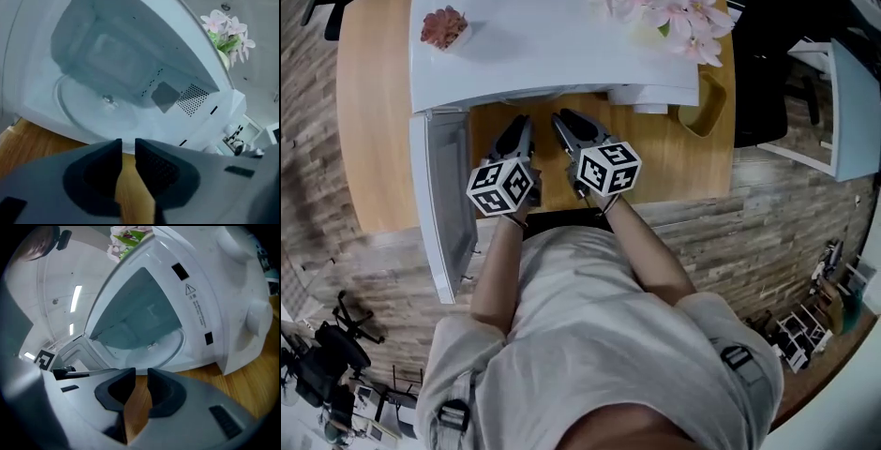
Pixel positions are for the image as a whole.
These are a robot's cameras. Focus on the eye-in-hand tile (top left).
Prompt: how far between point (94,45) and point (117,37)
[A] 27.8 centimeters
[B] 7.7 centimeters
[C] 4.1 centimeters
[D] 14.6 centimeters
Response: B

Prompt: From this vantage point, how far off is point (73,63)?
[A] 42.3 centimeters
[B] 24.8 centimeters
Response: B

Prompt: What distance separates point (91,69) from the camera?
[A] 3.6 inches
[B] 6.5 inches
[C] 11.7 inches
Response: C

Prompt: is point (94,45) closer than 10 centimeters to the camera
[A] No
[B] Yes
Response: A

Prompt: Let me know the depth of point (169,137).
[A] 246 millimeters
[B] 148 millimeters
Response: A

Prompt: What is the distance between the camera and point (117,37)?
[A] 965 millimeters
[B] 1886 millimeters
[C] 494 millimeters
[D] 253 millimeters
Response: D

